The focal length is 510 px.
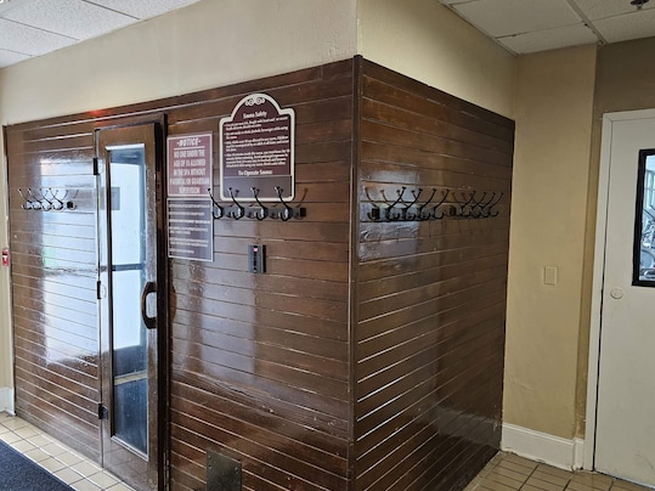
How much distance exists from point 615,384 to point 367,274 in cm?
202

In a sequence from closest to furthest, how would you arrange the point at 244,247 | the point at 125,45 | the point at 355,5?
the point at 355,5 → the point at 244,247 → the point at 125,45

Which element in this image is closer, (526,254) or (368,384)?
(368,384)

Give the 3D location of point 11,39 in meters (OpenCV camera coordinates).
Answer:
(-1.88, -1.22, 2.95)

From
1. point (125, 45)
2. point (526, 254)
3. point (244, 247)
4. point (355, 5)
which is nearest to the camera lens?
point (355, 5)

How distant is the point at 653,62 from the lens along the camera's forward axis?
9.55 feet

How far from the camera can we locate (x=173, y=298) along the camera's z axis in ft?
8.53

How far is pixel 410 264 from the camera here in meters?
2.32

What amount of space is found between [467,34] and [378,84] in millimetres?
960

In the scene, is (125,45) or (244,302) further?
(125,45)

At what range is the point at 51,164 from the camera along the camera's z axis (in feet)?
10.6

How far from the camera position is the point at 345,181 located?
6.36 ft

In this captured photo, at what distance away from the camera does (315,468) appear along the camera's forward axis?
2092 mm

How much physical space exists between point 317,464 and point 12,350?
2842 millimetres

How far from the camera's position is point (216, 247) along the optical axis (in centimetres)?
237

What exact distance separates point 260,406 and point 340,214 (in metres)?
0.95

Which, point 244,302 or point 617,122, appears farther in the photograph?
point 617,122

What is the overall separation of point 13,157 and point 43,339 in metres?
1.32

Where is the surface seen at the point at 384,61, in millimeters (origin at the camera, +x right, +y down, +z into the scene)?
(229, -742, 2054)

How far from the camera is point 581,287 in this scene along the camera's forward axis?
10.3ft

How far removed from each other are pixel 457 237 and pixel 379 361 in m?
0.90

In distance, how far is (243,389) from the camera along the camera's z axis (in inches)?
90.9

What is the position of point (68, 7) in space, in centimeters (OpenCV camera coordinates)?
(-128, -117, 246)
